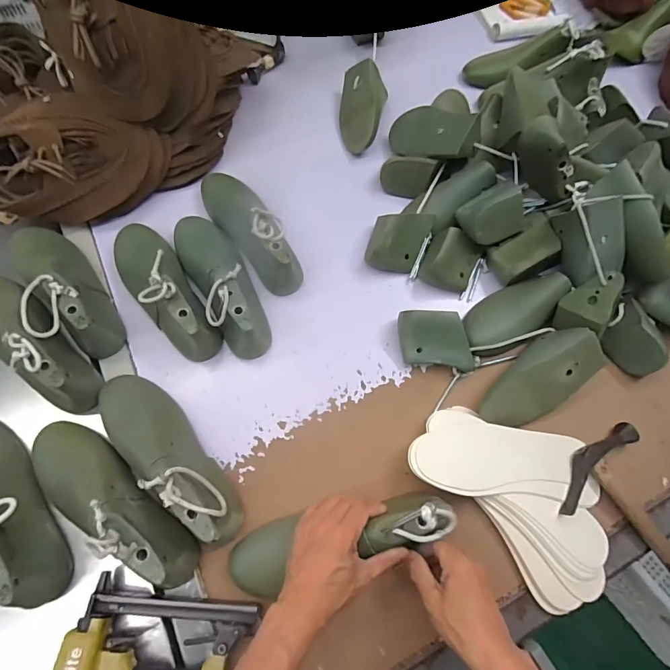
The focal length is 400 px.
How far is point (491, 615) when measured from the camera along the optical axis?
375mm

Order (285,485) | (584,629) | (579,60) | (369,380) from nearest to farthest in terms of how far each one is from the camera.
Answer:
(285,485) < (369,380) < (579,60) < (584,629)

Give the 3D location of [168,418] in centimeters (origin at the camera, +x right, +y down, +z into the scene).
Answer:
(-21.4, 10.7, 51.7)

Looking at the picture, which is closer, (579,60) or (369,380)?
(369,380)

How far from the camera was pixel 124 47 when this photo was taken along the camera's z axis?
552 mm

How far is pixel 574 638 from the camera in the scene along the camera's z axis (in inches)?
43.88

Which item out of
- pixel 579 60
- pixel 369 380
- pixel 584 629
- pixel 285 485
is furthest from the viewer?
pixel 584 629

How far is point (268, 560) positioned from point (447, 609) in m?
0.195

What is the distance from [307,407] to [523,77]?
27.84 inches

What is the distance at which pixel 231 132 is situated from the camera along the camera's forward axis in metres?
0.747

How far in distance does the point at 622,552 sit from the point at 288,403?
1.504ft

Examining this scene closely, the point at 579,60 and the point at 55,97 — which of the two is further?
the point at 579,60

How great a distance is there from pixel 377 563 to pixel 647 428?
44.7 centimetres

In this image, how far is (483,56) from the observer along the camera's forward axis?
0.834 m

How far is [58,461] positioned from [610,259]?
783 millimetres

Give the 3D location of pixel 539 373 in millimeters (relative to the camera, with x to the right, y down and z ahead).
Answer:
(269, 51, 527)

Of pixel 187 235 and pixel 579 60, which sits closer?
pixel 187 235

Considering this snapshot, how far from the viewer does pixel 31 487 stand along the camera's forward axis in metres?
0.472

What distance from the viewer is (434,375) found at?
22.87 inches

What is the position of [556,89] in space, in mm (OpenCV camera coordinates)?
(414, -459, 752)

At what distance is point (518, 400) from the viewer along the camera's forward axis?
532 millimetres

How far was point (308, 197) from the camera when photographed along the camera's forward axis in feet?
2.325

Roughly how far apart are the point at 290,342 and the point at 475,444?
28.9 cm
